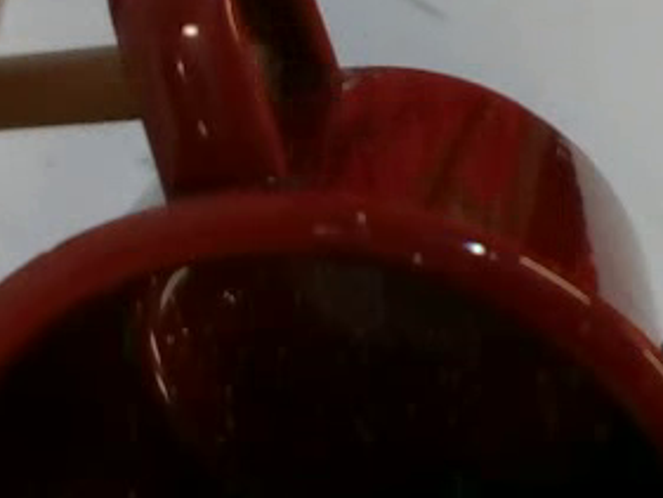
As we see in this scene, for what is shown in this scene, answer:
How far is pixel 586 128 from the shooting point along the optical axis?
1.745 ft

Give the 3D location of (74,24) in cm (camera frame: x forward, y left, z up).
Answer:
(53.7, 9.6, 8.4)

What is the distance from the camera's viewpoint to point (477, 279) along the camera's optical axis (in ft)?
0.415

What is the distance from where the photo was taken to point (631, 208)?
0.517 meters

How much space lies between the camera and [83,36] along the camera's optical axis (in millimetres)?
536

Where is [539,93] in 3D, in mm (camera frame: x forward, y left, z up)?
(538, -79, 59)

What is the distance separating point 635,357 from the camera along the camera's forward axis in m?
0.128

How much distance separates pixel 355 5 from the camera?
21.68 inches

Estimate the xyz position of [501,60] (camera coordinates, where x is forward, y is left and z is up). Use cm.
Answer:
(54.4, -6.5, 7.3)

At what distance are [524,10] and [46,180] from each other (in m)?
0.196

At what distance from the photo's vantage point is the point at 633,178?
20.57 inches

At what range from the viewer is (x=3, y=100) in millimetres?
187

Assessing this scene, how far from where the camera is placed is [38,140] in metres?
0.512
